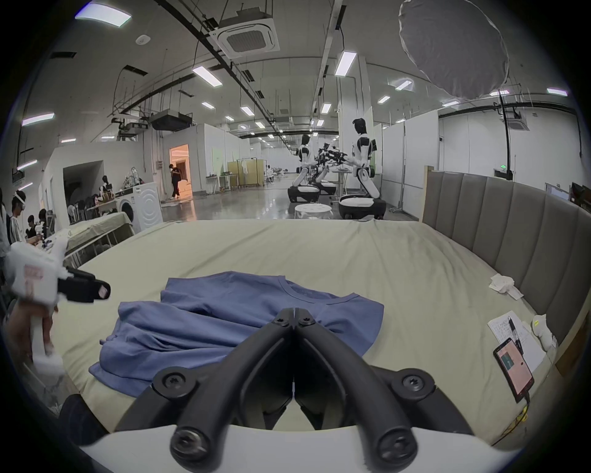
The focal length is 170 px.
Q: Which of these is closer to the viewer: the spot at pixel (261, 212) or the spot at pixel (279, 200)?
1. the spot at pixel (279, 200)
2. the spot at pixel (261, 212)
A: 2
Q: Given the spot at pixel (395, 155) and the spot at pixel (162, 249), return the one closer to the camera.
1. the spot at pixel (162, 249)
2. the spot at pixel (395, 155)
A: 1
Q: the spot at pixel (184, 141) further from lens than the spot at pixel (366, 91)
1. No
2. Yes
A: 2
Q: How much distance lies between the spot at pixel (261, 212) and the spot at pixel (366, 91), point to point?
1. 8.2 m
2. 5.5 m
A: 2
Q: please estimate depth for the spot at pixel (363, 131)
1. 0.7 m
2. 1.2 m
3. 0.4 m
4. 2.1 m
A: 4
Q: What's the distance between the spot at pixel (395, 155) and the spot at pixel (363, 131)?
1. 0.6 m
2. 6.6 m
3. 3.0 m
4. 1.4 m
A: 4
